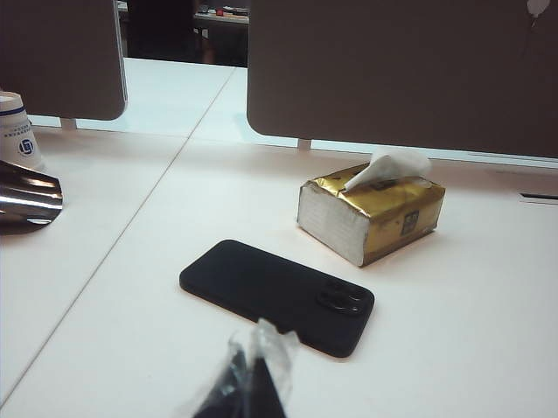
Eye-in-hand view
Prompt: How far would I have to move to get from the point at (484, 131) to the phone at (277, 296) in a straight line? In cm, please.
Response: My estimate is 51.1 cm.

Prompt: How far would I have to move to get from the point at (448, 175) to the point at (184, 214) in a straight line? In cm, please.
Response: My estimate is 41.8 cm.

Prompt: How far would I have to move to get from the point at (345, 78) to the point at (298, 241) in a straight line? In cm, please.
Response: My estimate is 31.7 cm.

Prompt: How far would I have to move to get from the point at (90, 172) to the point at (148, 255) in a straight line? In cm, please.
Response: My estimate is 22.3 cm.

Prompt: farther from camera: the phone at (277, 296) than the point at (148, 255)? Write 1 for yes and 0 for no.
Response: 0

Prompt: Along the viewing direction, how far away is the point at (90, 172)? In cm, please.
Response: Looks like 54.6 cm.

